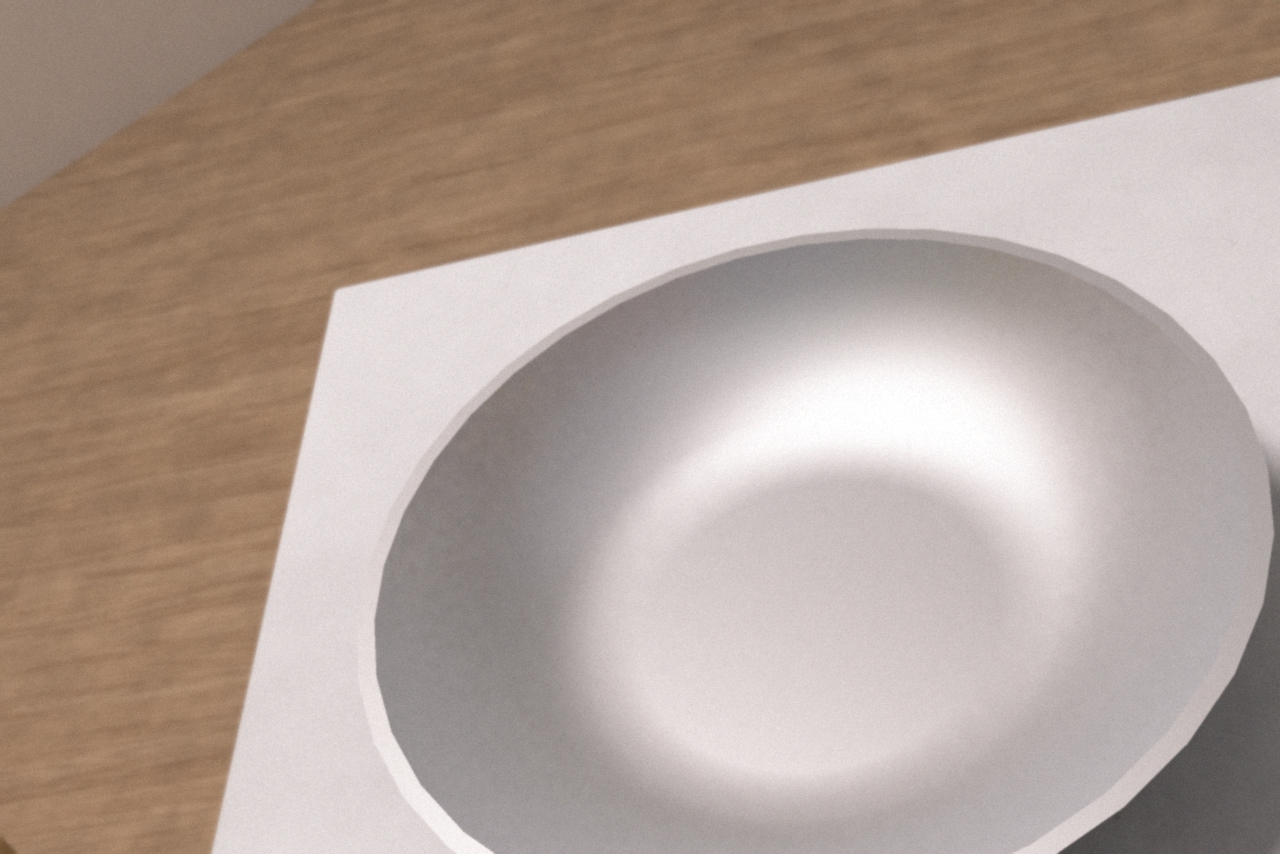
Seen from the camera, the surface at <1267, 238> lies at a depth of 320 mm.
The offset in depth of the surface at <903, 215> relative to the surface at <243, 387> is -1582 mm.
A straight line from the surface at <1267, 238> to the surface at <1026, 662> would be 111 mm long.
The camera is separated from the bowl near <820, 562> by 288 mm.
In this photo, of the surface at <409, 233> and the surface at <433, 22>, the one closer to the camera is the surface at <409, 233>.
